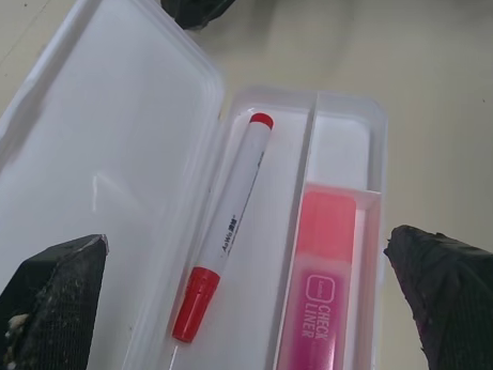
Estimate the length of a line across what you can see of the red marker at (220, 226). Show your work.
Actual size ≈ 1.3 cm
Endpoints: (211, 223), (236, 232)
Apparent size = sqrt((236 - 211)^2 + (232 - 223)^2) = 27 px
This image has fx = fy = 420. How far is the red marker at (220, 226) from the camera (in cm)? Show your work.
Distance from the camera = focal length * actual size / apparent size = 420 * 1.3 / 27 = 20.2 cm
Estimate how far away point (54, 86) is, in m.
0.16
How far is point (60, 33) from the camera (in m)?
0.16
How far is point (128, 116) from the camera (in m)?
0.19
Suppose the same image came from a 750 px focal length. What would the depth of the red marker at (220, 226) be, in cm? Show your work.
Distance from the camera = focal length * actual size / apparent size = 750 * 1.3 / 27 = 36.1 cm
